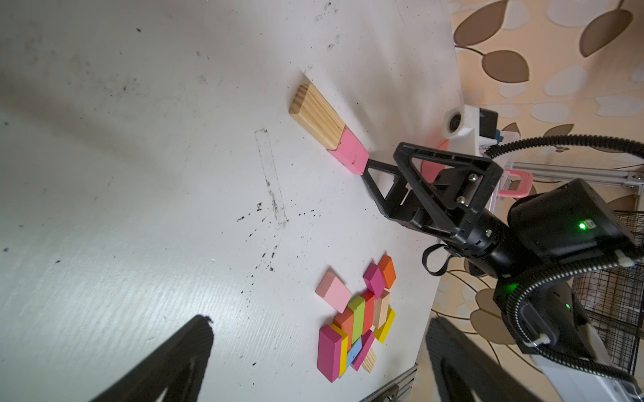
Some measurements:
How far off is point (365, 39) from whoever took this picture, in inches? Around 10.1 in.
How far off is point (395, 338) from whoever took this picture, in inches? Around 21.0 in.
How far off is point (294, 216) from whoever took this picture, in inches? Around 9.0 in.
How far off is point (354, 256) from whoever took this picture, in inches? Around 13.0 in.
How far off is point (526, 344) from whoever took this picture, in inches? Around 9.6 in.
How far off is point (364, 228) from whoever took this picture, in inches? Around 13.2 in.
